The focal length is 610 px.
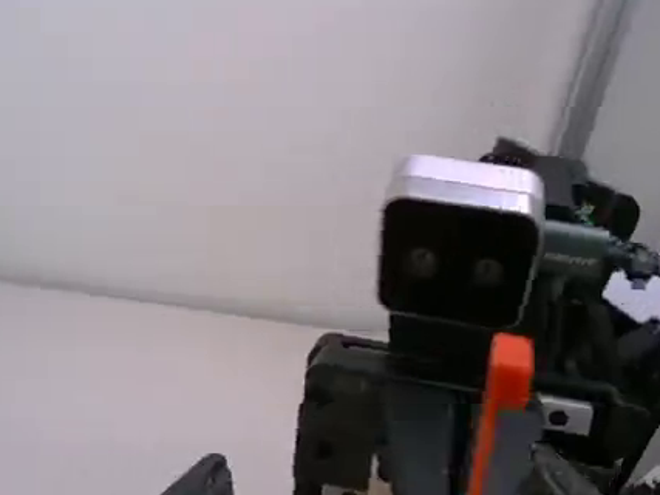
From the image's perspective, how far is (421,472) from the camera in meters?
0.152

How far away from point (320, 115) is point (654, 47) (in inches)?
18.85

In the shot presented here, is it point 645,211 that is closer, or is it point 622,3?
point 622,3

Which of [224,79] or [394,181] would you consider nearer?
[394,181]

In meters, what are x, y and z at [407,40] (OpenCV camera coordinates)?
(0.106, -0.281, 0.820)

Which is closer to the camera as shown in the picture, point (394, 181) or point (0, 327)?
point (394, 181)

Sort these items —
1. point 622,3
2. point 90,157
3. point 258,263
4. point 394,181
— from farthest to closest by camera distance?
point 258,263, point 90,157, point 622,3, point 394,181

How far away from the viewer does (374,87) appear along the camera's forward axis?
2.767 ft

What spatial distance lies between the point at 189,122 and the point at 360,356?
0.719 m

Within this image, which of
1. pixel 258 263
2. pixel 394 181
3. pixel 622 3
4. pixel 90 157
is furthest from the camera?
pixel 258 263

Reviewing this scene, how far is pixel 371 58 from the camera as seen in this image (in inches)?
32.57

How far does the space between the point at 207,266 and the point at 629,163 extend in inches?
26.00

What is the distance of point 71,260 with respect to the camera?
929mm

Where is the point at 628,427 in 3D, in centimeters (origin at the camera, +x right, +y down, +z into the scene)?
(9.5, 5.7, 18.3)

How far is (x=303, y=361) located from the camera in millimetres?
882

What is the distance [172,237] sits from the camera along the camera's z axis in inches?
36.20

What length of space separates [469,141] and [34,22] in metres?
0.597

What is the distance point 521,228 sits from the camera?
0.154 m

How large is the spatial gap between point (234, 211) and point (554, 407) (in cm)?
75.7

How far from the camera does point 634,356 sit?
0.275 m

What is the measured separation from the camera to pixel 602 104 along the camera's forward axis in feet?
2.759

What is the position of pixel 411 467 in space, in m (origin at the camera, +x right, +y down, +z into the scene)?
(0.021, 0.057, 0.153)

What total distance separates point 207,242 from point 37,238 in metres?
0.244
